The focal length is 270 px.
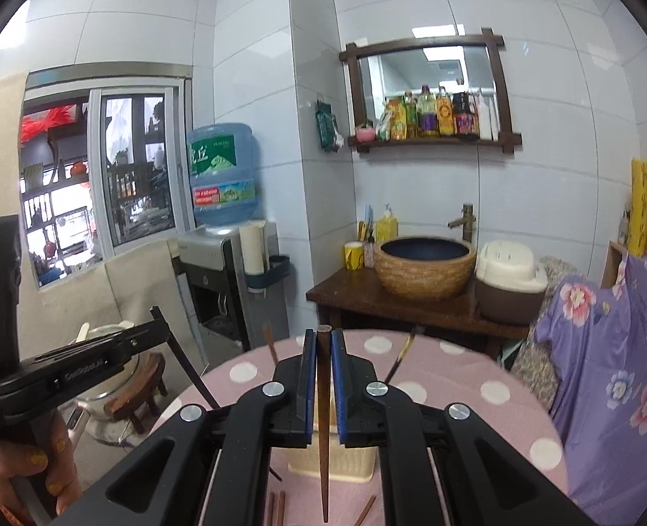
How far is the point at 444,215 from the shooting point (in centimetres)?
107.4

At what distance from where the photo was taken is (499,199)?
3.023ft

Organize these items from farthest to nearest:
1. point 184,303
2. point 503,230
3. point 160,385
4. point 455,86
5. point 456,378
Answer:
point 184,303 → point 503,230 → point 455,86 → point 160,385 → point 456,378

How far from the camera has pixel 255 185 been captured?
105.4 centimetres

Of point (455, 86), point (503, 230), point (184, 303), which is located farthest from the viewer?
point (184, 303)

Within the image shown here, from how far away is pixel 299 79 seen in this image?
0.829m

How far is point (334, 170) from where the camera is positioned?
1093 millimetres

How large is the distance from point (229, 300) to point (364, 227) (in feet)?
2.236

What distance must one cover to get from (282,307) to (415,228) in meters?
0.697

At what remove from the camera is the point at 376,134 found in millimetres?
1043

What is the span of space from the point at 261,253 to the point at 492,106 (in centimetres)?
106.0

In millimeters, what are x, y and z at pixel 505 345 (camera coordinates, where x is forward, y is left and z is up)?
(682, -583, -260)

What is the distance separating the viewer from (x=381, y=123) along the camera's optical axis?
101.1 centimetres

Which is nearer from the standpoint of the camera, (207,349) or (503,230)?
(503,230)

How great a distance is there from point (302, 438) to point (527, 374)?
2.881 feet

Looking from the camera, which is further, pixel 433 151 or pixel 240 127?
pixel 433 151

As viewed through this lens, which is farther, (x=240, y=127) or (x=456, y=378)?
(x=240, y=127)

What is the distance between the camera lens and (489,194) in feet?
3.086

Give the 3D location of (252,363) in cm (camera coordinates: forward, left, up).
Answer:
(60.8, 17.6, -24.7)

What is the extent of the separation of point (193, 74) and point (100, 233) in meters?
0.829

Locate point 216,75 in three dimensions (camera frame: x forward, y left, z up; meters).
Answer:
(0.992, 0.522, 0.918)

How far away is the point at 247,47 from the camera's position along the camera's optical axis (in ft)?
2.799

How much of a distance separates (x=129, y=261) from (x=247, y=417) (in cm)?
107.1
